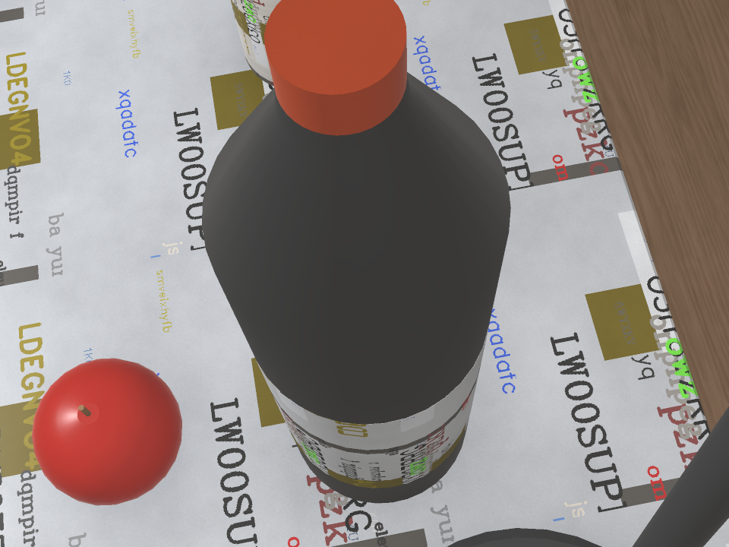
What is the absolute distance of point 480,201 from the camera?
25.5 centimetres

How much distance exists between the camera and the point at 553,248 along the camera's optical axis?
0.521 meters

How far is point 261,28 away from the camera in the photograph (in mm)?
512

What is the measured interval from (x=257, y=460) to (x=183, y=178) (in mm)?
168

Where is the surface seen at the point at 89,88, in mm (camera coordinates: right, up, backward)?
(-164, 110, -575)

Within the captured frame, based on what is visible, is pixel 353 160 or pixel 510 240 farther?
pixel 510 240

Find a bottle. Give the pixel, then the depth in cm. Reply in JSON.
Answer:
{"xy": [360, 248], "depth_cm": 23.6}

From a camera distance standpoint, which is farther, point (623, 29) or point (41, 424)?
point (623, 29)

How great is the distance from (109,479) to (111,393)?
0.038 m

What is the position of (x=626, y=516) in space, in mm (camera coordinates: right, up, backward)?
(126, -117, -464)

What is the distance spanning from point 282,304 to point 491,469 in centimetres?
25.3

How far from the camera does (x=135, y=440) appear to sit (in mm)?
432

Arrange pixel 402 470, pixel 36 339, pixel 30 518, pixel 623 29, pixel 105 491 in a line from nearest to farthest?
pixel 402 470 < pixel 105 491 < pixel 30 518 < pixel 36 339 < pixel 623 29

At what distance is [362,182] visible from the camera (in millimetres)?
225

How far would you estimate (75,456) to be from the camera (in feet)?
1.402

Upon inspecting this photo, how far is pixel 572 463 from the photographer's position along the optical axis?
1.559 ft

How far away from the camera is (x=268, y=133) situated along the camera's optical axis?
23.1 centimetres

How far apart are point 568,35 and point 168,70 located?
0.783 ft
